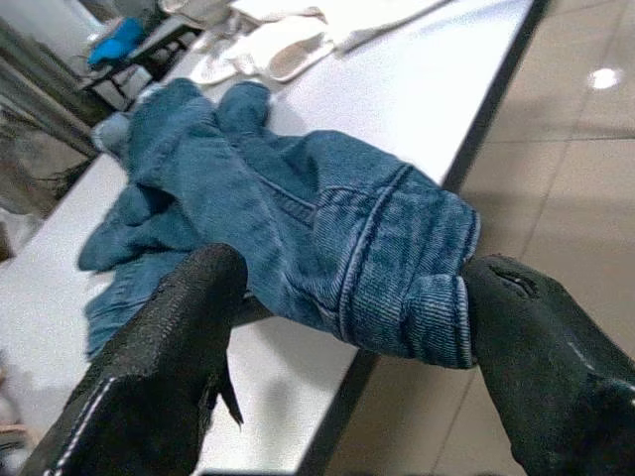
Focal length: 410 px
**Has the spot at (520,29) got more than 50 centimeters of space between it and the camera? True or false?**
False

